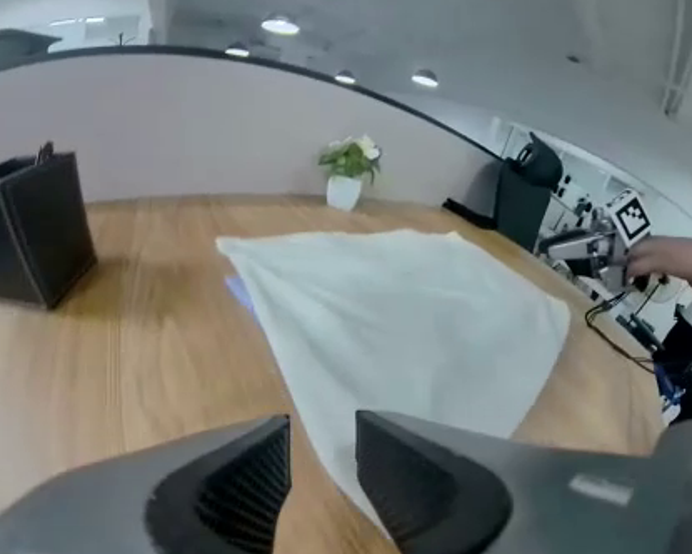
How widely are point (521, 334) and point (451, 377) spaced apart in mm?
170

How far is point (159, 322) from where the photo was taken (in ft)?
0.551

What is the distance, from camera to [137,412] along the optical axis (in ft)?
0.359

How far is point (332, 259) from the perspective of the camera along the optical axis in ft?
1.020

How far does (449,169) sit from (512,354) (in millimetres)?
691

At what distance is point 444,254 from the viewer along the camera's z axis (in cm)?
45.0

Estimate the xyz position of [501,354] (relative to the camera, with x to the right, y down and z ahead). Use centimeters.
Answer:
(17.2, 8.3, 25.2)

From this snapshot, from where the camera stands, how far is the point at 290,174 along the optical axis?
1.610 feet

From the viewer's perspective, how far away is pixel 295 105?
0.413 metres

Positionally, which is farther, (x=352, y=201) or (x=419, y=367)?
(x=352, y=201)

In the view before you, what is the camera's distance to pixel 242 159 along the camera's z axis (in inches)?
16.38

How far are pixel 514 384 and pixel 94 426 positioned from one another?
1.128 feet

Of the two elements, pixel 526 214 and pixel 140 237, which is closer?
pixel 140 237

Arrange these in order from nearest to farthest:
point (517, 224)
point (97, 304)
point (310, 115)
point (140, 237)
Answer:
point (97, 304) → point (140, 237) → point (310, 115) → point (517, 224)

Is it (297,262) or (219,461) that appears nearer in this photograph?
(219,461)

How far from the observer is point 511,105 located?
13.711ft

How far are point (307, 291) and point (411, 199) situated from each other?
2.017 feet

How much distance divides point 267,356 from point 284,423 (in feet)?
0.296

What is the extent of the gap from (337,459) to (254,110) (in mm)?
493

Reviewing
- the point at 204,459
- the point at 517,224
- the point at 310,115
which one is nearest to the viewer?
the point at 204,459

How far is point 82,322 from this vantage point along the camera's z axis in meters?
0.138

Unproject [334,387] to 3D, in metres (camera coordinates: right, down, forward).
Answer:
(-0.007, 0.076, 0.162)

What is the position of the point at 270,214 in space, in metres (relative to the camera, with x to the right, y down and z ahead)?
(-0.123, -0.105, 0.400)
